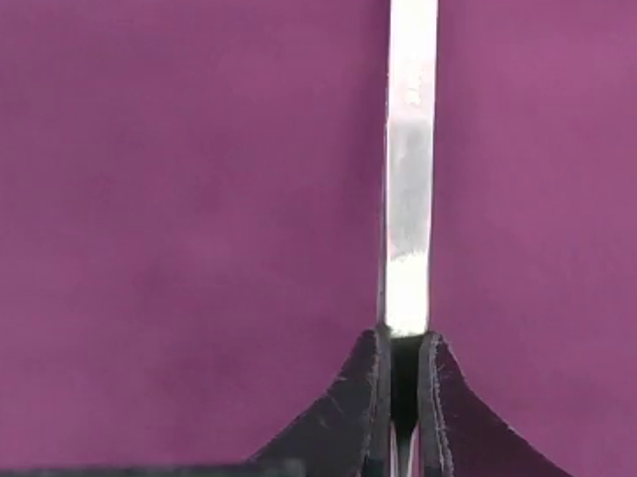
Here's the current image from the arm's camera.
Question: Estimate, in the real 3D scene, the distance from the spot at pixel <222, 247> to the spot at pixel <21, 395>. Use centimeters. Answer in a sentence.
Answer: I get 5.9 cm.

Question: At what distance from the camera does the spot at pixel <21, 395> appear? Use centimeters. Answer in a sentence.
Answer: Its depth is about 17.0 cm.

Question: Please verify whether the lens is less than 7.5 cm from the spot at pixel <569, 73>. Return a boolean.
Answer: false

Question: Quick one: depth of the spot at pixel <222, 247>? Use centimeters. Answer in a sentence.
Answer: It's about 16.3 cm away.

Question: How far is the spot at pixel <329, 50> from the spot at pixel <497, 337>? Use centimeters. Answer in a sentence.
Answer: I'd say 8.0 cm.

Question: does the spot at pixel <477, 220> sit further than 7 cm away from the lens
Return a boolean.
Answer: true

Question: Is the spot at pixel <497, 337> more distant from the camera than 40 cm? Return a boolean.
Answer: false

